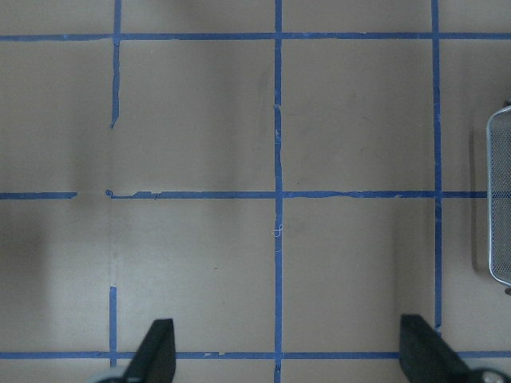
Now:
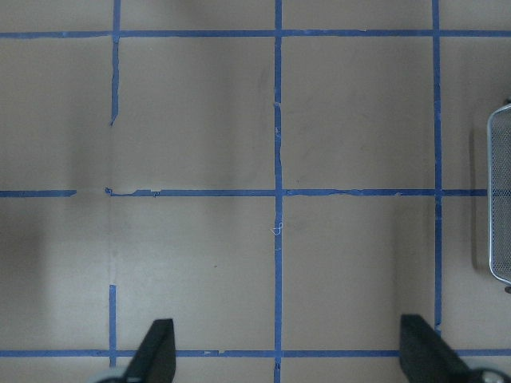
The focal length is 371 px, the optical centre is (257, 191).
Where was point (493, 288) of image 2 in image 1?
[494, 290]
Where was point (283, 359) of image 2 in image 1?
[283, 361]
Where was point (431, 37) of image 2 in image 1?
[431, 40]
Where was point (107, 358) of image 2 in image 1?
[107, 360]
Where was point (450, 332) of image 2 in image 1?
[451, 333]
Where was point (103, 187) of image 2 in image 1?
[104, 189]
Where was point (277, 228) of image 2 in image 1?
[277, 230]
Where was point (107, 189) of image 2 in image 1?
[107, 191]
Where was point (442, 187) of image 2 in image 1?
[442, 189]
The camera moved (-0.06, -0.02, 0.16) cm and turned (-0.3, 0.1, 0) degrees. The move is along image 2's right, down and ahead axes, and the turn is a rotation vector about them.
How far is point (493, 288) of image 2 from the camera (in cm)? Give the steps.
Same point in image 1: (494, 290)
Lens distortion: small
With the camera's turn undone = (494, 290) rotated by (0.3, -0.1, 0) degrees = (493, 288)
Disparity in x = 493 - 493 = 0 px, too small to triangulate
Depth ~ 55.1 cm
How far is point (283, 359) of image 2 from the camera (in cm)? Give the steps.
Same point in image 1: (283, 361)
Lens distortion: small
With the camera's turn undone = (283, 361) rotated by (0.3, -0.1, 0) degrees = (282, 359)
Disparity in x = 282 - 283 = -1 px, too small to triangulate
Depth ~ 55.0 cm
